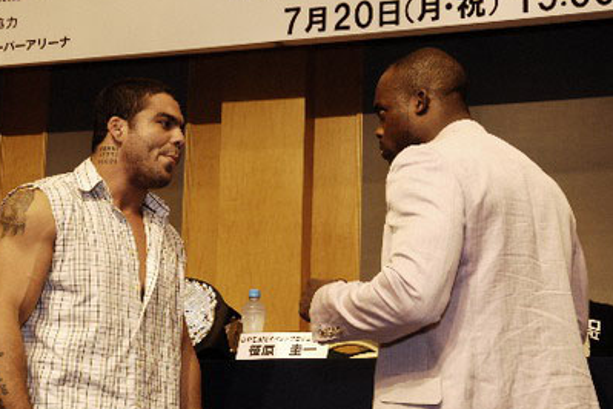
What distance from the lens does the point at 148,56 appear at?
13.6 ft

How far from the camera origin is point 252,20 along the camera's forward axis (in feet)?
13.0

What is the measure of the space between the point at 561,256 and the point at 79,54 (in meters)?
2.73

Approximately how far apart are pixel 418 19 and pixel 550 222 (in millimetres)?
1906

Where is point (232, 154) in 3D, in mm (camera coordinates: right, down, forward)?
(-312, -211, 4387)

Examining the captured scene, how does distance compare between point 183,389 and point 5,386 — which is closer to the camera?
point 5,386

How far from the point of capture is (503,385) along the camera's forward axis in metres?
1.83

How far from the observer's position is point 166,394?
223 cm

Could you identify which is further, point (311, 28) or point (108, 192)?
point (311, 28)

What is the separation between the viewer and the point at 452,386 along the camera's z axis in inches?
71.8

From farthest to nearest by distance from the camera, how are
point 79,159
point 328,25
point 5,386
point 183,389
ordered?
point 79,159 → point 328,25 → point 183,389 → point 5,386

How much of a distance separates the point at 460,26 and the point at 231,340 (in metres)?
1.47

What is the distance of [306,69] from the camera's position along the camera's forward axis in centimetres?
437

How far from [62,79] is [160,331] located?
9.36 feet

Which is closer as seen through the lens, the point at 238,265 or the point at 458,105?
the point at 458,105

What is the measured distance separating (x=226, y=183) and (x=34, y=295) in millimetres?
2310

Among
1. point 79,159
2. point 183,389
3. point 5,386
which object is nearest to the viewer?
point 5,386

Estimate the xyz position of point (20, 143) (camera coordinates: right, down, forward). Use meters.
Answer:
(-1.34, -0.28, 4.84)

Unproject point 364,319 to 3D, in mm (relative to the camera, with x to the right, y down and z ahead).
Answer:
(106, 208, 1875)

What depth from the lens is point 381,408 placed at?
1.88 meters

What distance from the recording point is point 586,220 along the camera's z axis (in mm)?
4023

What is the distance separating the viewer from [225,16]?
4.00 meters

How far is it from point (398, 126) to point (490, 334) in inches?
20.3
